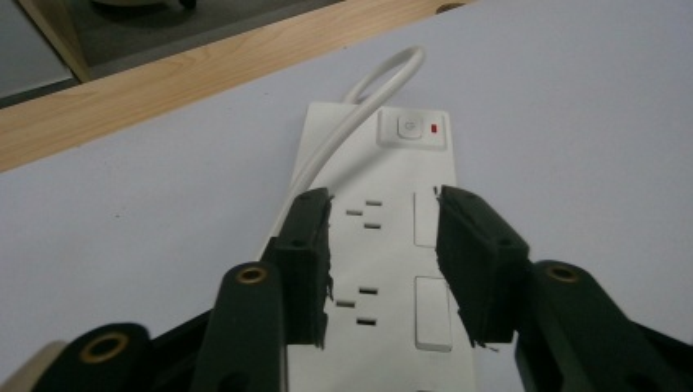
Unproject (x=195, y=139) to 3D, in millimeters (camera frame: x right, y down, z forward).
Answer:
(-99, -37, 231)

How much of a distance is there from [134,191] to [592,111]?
30.6cm

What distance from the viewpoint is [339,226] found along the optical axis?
167 millimetres

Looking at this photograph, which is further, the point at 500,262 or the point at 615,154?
the point at 615,154

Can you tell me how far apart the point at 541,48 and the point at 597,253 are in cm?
18.7

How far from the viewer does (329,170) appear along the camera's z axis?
186 mm

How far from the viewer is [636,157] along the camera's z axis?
22.4 cm

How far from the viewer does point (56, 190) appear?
0.684ft

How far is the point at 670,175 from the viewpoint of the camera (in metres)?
0.216

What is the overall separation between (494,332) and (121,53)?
166.8cm

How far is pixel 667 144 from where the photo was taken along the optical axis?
0.757ft

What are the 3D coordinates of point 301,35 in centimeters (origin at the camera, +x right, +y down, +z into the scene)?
(-4.3, -15.3, 33.6)

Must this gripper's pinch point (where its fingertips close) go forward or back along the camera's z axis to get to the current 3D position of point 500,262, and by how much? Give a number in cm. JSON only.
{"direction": "back", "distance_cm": 4.1}

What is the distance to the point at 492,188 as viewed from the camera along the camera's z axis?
0.690 feet

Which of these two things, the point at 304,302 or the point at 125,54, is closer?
the point at 304,302

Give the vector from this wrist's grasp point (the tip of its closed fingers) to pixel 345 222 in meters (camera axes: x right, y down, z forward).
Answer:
(-0.010, 0.005, 0.055)

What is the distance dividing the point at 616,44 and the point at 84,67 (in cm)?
151.5

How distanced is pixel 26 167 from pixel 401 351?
0.247 metres

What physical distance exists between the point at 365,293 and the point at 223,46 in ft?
0.915

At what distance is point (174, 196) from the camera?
0.676 feet

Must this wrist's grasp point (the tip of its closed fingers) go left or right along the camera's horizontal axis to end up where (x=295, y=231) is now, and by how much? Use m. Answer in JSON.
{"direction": "left", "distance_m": 0.022}

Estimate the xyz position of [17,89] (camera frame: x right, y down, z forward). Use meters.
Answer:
(-1.037, -0.338, 1.109)

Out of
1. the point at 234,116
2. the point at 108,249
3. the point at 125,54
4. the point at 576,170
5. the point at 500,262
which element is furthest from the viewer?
the point at 125,54

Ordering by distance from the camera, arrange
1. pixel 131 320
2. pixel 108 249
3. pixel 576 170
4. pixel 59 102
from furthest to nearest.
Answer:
pixel 59 102 > pixel 576 170 > pixel 108 249 > pixel 131 320

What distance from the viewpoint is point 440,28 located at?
306mm

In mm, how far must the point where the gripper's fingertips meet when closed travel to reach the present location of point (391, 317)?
52

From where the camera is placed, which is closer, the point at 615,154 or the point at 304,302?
the point at 304,302
